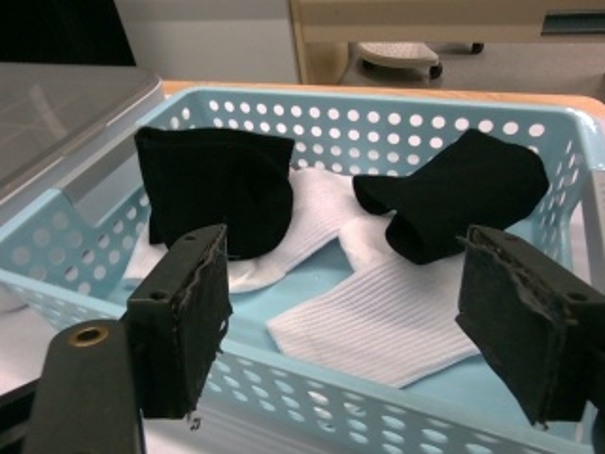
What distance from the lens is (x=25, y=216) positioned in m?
0.233

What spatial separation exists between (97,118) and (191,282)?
0.292 m

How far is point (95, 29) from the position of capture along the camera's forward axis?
146.4 cm

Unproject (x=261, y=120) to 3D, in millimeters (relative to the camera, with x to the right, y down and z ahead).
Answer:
(-33, -86, 329)

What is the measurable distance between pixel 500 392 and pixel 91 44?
1.724 meters

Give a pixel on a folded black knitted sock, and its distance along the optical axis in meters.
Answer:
[218, 193], 0.251 meters

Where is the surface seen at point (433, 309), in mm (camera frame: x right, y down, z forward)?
(72, 45, 223)

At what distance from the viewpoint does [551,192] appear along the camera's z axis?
0.253 metres

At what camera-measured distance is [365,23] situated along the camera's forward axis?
1.380 metres

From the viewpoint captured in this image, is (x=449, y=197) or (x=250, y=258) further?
(x=250, y=258)

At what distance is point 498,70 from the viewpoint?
177.9cm

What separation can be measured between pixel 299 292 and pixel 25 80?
415 mm

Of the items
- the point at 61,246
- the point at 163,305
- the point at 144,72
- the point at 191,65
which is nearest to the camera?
the point at 163,305

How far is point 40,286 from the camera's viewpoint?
0.190m

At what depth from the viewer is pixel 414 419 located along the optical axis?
0.140m

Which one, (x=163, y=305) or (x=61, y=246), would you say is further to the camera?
(x=61, y=246)

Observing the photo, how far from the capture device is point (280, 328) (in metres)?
0.239

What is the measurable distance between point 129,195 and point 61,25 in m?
1.475
